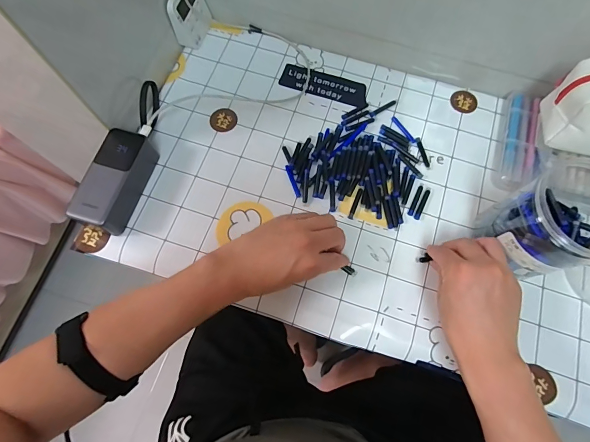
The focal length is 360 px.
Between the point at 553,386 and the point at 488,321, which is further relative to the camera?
the point at 553,386

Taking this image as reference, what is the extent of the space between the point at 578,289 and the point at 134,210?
23.24 inches

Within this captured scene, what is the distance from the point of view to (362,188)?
488 millimetres

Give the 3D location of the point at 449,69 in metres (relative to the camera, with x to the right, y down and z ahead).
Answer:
(0.238, -0.234, 0.537)

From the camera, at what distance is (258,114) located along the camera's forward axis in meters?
0.534

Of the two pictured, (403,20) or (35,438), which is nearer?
(35,438)

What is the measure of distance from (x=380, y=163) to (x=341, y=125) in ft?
0.278

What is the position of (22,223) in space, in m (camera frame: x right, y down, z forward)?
(-0.691, 0.004, 0.924)

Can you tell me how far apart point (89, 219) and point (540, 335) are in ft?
1.868

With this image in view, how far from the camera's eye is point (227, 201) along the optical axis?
489 millimetres

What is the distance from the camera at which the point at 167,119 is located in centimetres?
53.2

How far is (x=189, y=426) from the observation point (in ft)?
1.765

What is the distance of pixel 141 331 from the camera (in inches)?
13.56

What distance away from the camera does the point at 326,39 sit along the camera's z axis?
559mm

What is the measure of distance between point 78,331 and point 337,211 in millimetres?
318

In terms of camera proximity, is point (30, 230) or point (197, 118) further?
point (30, 230)

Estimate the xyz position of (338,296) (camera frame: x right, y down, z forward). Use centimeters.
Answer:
(5.5, 9.5, 44.8)

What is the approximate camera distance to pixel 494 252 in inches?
15.14

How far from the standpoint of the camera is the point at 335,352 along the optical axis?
3.637 feet

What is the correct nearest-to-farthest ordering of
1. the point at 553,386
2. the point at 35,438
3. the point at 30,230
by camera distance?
1. the point at 35,438
2. the point at 553,386
3. the point at 30,230

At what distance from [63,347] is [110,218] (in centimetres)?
16.5

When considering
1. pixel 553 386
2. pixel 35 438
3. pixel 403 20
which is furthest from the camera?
pixel 403 20
